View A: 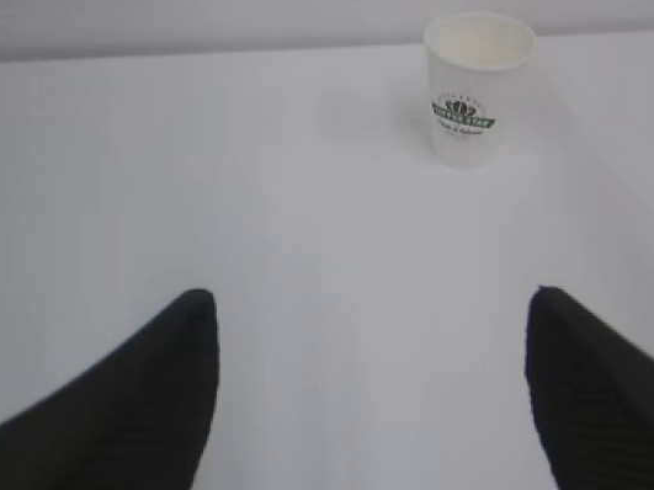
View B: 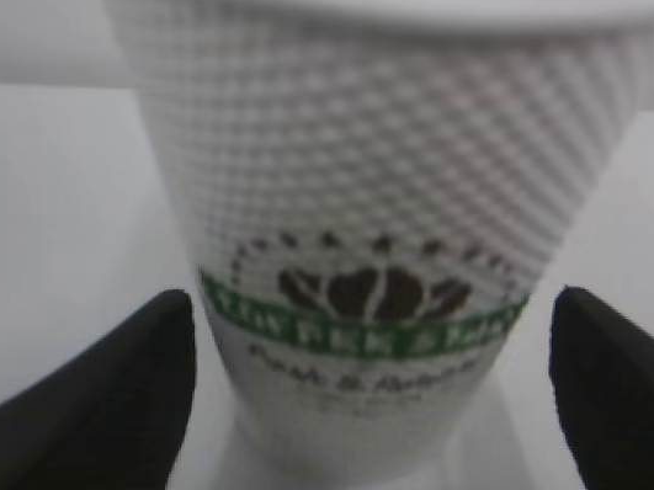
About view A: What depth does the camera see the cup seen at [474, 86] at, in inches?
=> 18.9 inches, roughly.
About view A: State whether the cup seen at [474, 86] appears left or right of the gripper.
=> Right.
